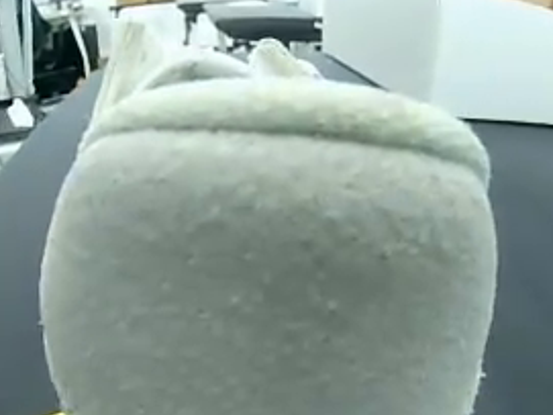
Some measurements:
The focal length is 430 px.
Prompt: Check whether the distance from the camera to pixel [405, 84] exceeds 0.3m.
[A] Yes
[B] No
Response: A

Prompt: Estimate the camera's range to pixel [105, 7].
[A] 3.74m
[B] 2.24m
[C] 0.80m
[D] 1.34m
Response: A

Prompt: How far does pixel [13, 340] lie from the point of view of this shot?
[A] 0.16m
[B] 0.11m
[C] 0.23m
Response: A

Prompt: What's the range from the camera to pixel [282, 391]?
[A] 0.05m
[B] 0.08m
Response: A

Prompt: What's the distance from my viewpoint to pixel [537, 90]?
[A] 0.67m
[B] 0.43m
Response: B

